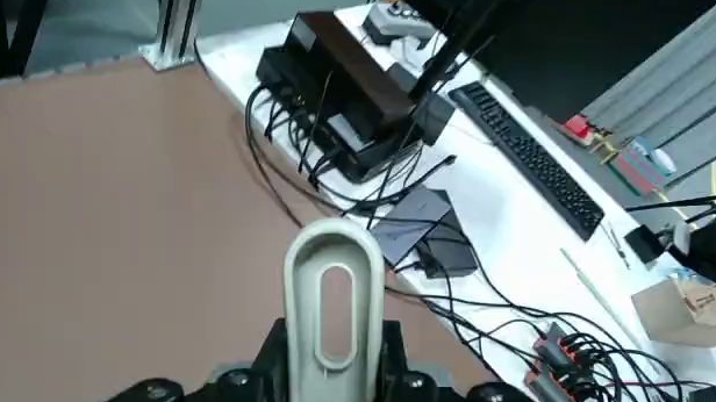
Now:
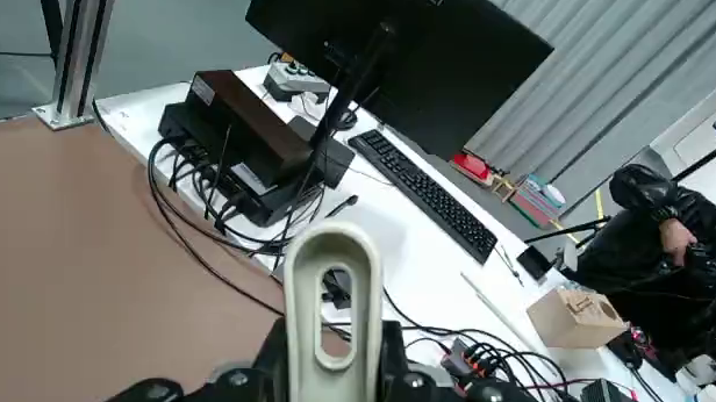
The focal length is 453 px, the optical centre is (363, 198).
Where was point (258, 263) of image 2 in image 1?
hidden
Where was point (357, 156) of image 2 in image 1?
[457, 111]
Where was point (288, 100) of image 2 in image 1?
[388, 45]
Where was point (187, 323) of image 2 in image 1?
[278, 282]
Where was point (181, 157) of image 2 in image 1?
[278, 105]
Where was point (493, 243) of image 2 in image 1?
[599, 218]
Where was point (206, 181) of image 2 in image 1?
[301, 131]
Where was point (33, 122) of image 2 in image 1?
[137, 63]
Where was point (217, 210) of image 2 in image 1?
[312, 164]
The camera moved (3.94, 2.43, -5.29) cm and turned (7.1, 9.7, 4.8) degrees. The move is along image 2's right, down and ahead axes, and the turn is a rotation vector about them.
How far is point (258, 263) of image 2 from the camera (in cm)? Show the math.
Match in image 1: hidden, so can't triangulate
Estimated depth ≈ 70.7 cm
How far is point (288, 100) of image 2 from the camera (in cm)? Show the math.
Match in image 1: (388, 45)
Lens distortion: small
Without the rotation = (388, 45) rotated by (-7.1, -9.7, -4.8) degrees = (301, 106)
Disparity in x = 301 − 288 = 13 px
Pixels from centre = 301 − 363 = -62 px
Depth = (focal length × move right − pixels from centre × move ahead) ÷ disparity = (453 × 3.94 − (-62) × (-5.29)) ÷ 13 = (1784.82 − 327.98) ÷ 13 = 1456.84 ÷ 13 = 112.1 cm
